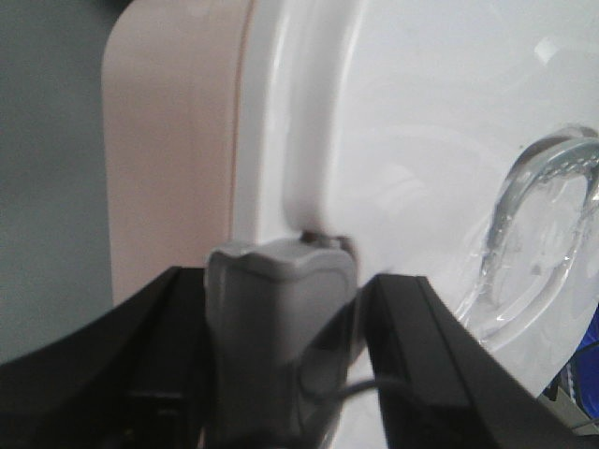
> Can you tell me whether point (237, 281) or point (501, 344) is closer to the camera?
point (237, 281)
> Can you tell me whether point (152, 27) or point (567, 306) is closer to the camera?
point (152, 27)
> Can you tell me whether point (307, 352) or point (145, 261) is closer to the camera?
point (307, 352)
> What's the camera depth reading for point (237, 304) (cm)? Round it.
9
> For the log: distance between point (501, 344) and point (237, 281) (cm)? Round it.
17
> Could you tell me how far apart point (567, 306) and point (152, 27) really are (cm)? Round it.
24
